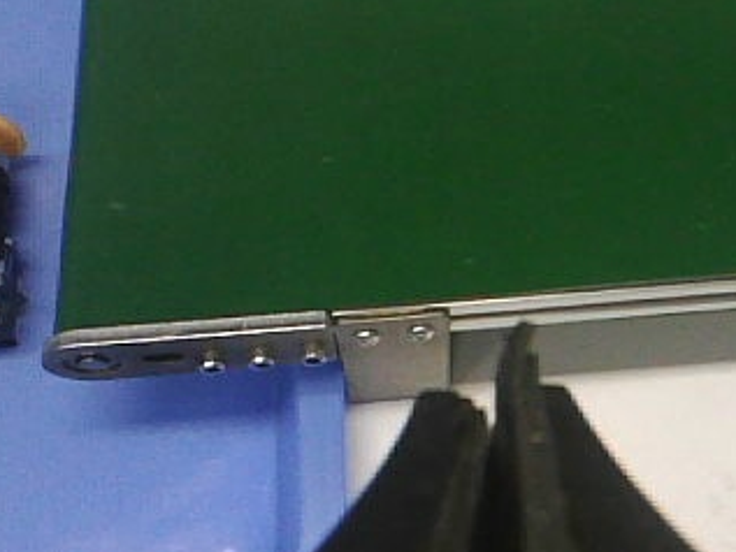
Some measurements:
front-most of the point at (665, 184), the point at (228, 374) = point at (665, 184)
the point at (377, 230)–the point at (695, 228) distance (m) = 0.094
the point at (695, 228) behind the point at (484, 497) (depth) (m) = 0.224
point-to-point distance the point at (228, 374)–the point at (665, 184) (m) = 0.156
the point at (484, 497) to the point at (138, 216) straight line (m) = 0.253
